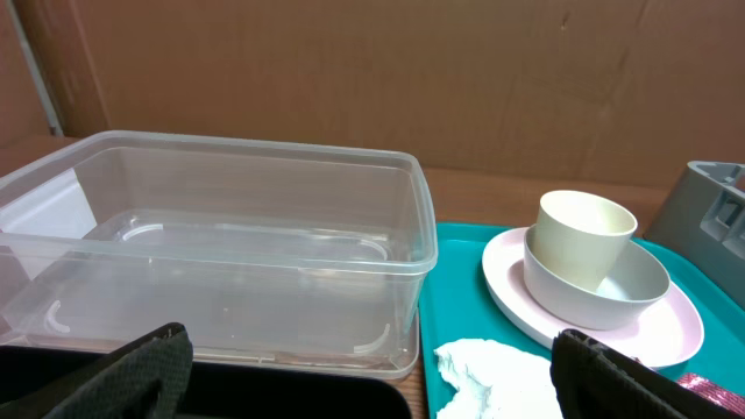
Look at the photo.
Query: In 3D, how far are the fingertips from the white bowl at (634, 285)? A rough figure will do.
Result: 34 cm.
